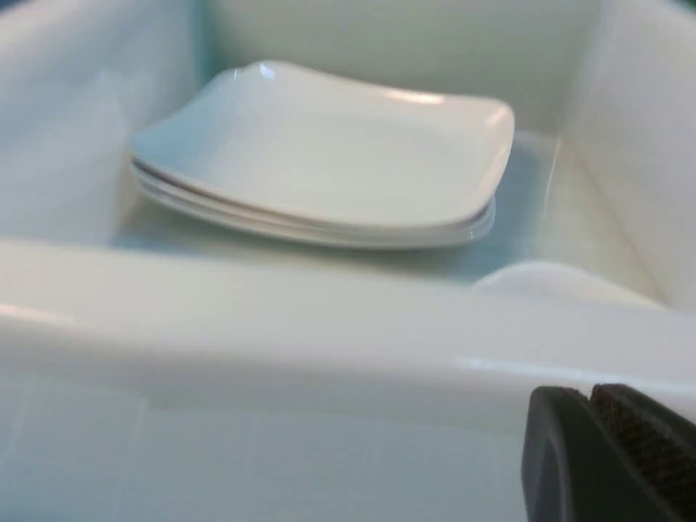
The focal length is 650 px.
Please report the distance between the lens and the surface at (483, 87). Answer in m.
It's roughly 0.573 meters from the lens.

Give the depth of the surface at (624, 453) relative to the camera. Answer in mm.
Somewhere near 94 millimeters.

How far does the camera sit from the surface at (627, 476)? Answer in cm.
About 8.9 centimeters.

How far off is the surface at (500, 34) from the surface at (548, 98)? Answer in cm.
Just about 7.0 centimeters.

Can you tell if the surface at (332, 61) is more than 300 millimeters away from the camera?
yep

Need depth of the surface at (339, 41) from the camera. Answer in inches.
22.0 inches or so.

